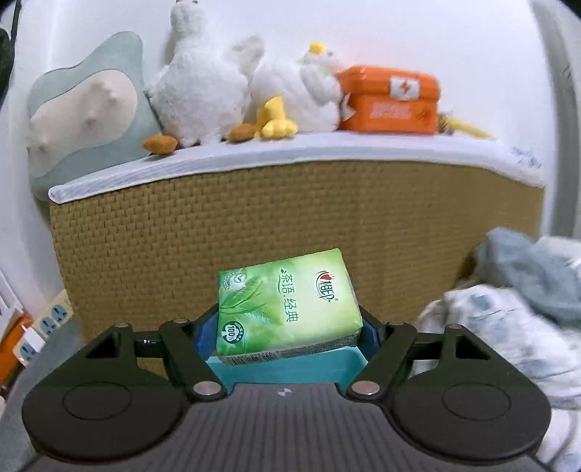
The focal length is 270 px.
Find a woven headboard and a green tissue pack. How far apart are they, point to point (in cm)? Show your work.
Woven headboard: at (142, 254), depth: about 38.2 cm
Green tissue pack: at (293, 307), depth: about 12.4 cm
Gap across the image: about 23.0 cm
Depth gap = 38.2 - 12.4 = 25.8 cm
Distance = sqrt(gap across the image^2 + depth gap^2) = sqrt(23.0^2 + 25.8^2) = 34.6 cm
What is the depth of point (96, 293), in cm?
38.4
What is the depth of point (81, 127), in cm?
33.6
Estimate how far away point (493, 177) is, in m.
0.443
